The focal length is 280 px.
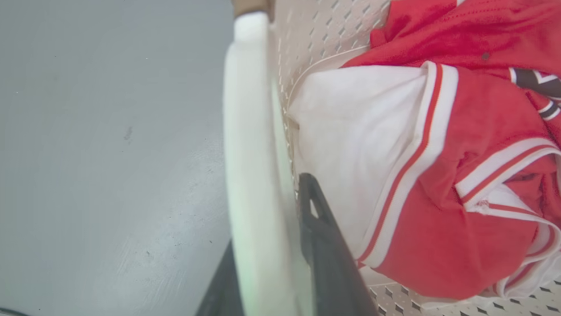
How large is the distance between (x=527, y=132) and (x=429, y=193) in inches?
3.64

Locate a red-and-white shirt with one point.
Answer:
[461, 168]

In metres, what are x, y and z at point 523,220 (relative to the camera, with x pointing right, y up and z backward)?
(0.190, -0.049, -0.202)

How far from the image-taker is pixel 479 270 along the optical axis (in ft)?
0.605

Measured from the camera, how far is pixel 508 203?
0.200 metres

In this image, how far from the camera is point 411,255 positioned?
0.619 ft

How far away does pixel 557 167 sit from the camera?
0.667 feet

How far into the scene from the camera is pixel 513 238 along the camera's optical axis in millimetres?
197

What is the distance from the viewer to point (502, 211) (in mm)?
199

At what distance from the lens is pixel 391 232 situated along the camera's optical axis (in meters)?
0.190

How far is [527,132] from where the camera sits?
0.640 feet

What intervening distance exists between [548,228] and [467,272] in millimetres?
85

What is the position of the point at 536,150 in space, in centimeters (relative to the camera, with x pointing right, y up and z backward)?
(19.5, 0.6, -19.6)
